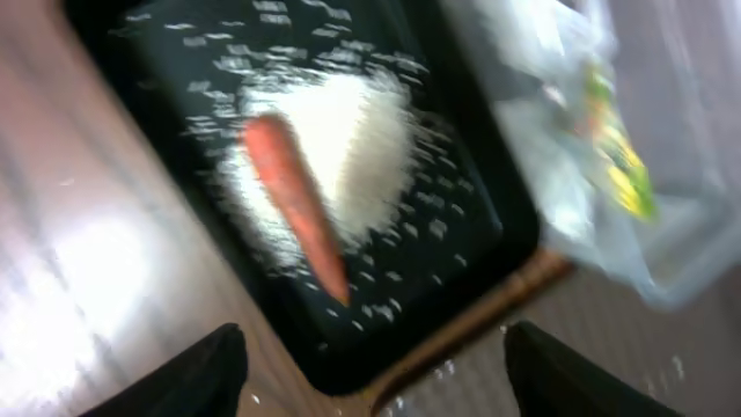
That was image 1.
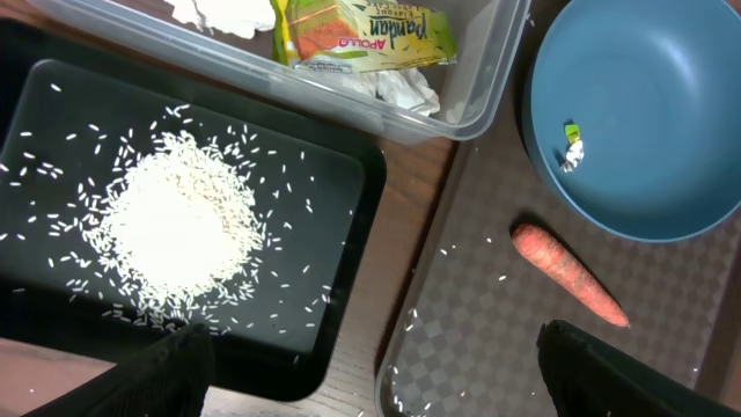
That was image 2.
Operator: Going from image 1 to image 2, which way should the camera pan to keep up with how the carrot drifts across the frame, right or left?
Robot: right
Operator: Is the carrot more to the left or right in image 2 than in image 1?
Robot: right
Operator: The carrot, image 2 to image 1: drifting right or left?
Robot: left
